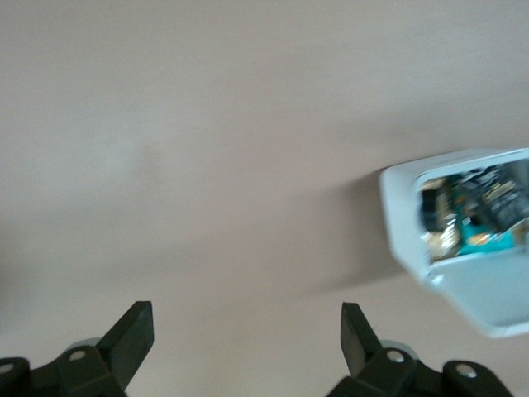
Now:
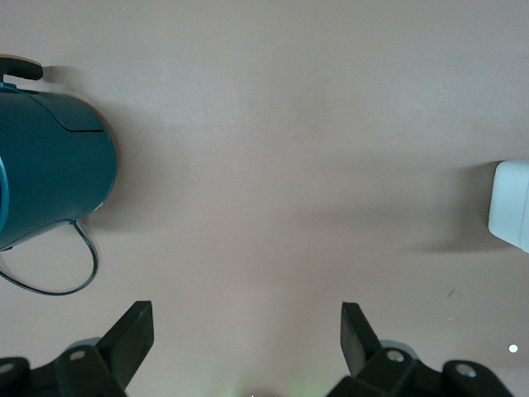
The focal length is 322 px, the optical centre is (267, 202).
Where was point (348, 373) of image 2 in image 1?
on the gripper
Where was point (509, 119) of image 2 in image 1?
[380, 116]
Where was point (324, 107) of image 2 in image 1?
[154, 153]
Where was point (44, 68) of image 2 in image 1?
out of view
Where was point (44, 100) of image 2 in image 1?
out of view
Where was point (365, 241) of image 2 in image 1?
[252, 295]
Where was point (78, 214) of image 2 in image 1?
out of view
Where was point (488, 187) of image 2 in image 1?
[378, 201]
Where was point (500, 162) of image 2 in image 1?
[382, 171]
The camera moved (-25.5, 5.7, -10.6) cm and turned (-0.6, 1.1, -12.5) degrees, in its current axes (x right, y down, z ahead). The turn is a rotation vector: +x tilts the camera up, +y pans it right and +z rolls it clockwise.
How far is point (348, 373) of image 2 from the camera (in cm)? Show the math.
Same point in image 1: it moves with the camera, so can't triangulate
Estimated depth ≈ 68.5 cm
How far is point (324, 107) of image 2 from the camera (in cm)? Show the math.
Same point in image 1: (154, 153)
Lens distortion: small
Corrected for the turn = (154, 153) rotated by (0.6, -1.1, 12.5) degrees = (161, 125)
Shift in x = 161 − 324 = -163 px
Pixels from centre = 161 − 267 = -106 px
Depth = (focal length × move right − pixels from centre × move ahead) / shift = (322 × (-25.5) − (-106) × (-10.6)) / (-163) = (-8211 − 1123.6) / (-163) = -9334.6 / (-163) = 57.3 cm
